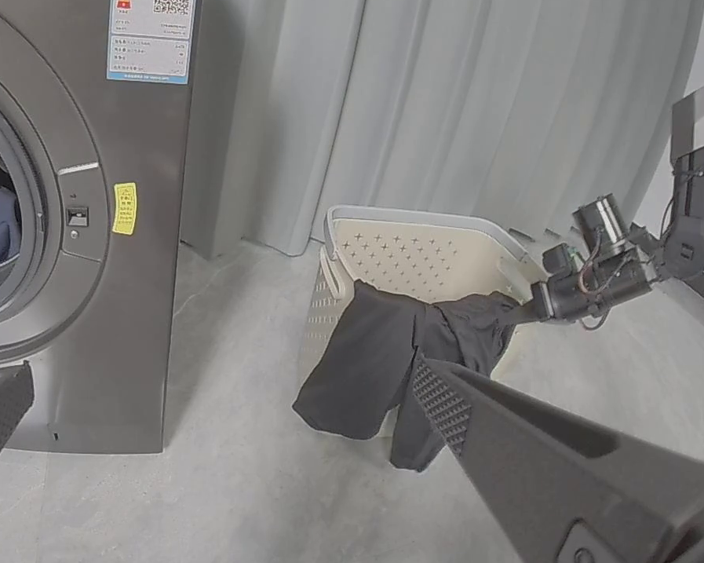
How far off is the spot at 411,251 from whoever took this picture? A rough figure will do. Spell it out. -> thirty-three inches
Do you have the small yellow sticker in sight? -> yes
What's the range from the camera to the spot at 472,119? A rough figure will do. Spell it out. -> forty-seven inches
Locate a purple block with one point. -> no purple block in view
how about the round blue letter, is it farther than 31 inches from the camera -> no round blue letter in view
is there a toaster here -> no
